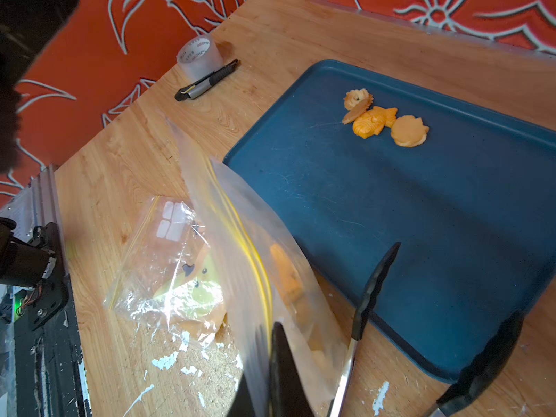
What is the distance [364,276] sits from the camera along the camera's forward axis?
10.36 inches

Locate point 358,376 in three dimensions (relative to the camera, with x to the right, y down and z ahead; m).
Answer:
(0.078, 0.152, 0.233)

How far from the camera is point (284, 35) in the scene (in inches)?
19.91

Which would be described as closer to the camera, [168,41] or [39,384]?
[39,384]

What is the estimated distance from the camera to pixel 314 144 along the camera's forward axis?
0.355 metres

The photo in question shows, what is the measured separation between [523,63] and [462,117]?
0.110 meters

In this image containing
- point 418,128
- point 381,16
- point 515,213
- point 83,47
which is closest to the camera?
point 515,213

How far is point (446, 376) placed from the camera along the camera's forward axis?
0.696 ft

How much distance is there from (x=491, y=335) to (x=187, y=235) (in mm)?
367

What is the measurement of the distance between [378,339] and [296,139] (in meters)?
0.270

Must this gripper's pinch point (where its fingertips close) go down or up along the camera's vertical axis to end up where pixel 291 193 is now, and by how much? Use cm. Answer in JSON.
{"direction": "up", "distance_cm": 6.9}

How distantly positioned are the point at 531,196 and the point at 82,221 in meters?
0.687

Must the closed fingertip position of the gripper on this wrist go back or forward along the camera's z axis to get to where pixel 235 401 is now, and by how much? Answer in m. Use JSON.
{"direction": "back", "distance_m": 0.035}

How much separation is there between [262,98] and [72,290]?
0.462 m

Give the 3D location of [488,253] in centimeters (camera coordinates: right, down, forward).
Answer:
(20.7, 4.2, 23.9)

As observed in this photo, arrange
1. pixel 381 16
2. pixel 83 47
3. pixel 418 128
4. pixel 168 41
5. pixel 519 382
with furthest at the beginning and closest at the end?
pixel 168 41, pixel 83 47, pixel 381 16, pixel 418 128, pixel 519 382

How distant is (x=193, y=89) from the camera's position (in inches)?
19.43

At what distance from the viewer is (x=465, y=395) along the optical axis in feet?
0.579

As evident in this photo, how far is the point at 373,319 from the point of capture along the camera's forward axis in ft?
0.797

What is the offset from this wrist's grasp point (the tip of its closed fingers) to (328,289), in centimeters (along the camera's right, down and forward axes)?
(6.0, 3.7, 17.5)

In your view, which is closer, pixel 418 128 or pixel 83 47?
pixel 418 128

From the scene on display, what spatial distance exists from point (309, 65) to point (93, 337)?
55.2 cm

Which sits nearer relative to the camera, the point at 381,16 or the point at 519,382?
the point at 519,382

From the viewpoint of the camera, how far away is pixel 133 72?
1.932ft

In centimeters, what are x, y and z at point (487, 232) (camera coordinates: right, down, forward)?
(21.4, 2.3, 24.7)

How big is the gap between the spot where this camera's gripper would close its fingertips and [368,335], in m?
0.189

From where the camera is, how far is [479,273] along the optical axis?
0.771ft
